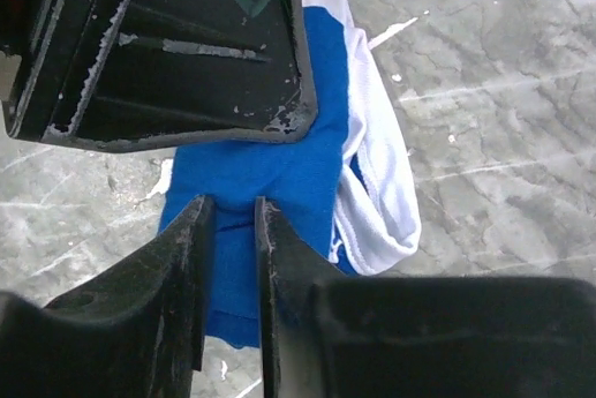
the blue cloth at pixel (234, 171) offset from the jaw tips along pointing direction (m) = 0.010
